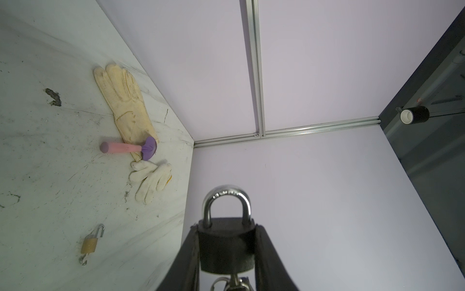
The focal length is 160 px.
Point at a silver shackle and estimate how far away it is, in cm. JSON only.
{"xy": [223, 190], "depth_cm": 9.1}
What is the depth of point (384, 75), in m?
0.600
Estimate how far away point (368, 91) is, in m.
0.662
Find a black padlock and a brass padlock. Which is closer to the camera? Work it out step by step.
Black padlock: at (226, 234), depth ≈ 8.7 cm
Brass padlock: at (89, 245), depth ≈ 32.7 cm
Comparison: 8.7 < 32.7
Closer: black padlock
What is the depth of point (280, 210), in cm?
71.8
